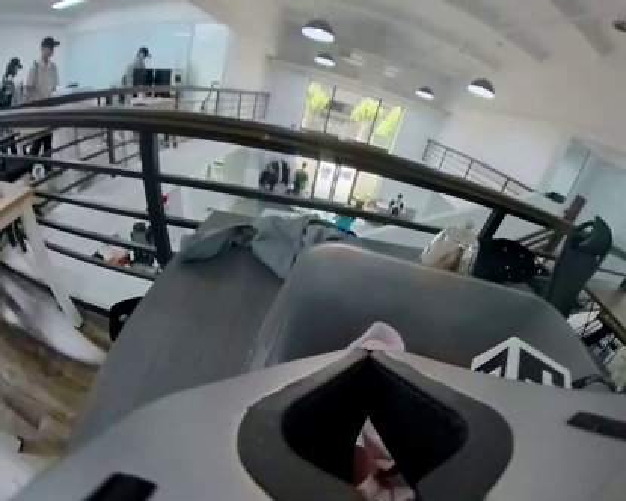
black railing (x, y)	(183, 135)
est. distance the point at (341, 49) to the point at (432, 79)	2.47 meters
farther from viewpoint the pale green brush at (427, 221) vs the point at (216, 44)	can't see any pale green brush
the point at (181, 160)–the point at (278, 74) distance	4.09 meters
